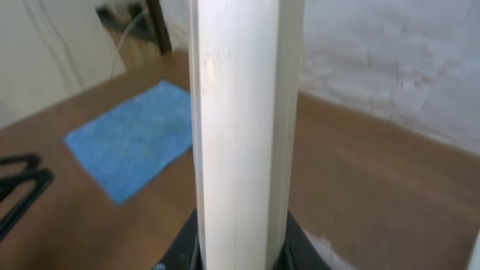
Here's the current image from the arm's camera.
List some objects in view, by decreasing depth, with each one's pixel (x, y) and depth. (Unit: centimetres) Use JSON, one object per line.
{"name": "blue cloth", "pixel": [124, 148], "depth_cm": 54.1}
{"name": "black metal object", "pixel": [42, 178], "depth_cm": 25.3}

